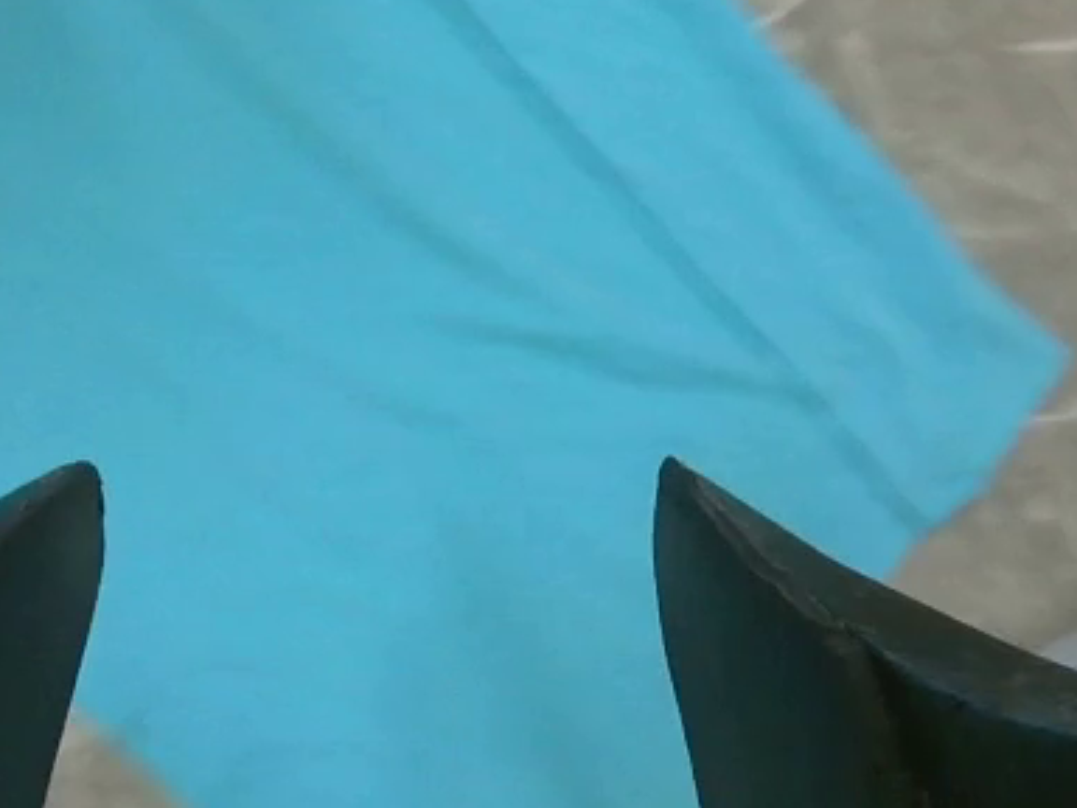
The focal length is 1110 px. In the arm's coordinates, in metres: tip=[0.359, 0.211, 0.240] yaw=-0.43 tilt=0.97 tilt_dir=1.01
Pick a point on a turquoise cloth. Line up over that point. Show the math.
Turquoise cloth: pixel (180, 91)
Spot straight below the gripper: (276, 470)
Gap right in the image ≈ -0.034 m
Gap up in the image ≈ 0.129 m
Image right, in the arm's axes = (cos(yaw), sin(yaw)) = (cos(-0.43), sin(-0.43)) = (0.909, -0.417)
Image up, in the arm's axes = (-sin(yaw), cos(yaw)) = (0.417, 0.909)
Move = gap right × image right + gap up × image up = -0.034 × (0.909, -0.417) + 0.129 × (0.417, 0.909) = (0.023, 0.131) m
Goal = tip + move = (0.359, 0.211) + (0.023, 0.131) = (0.382, 0.342) m
Length of the move = √(0.023² + 0.131²) = 0.133 m
Lined up to begin with (within 0.02 m)? 0.133 ≥ 0.02, so no
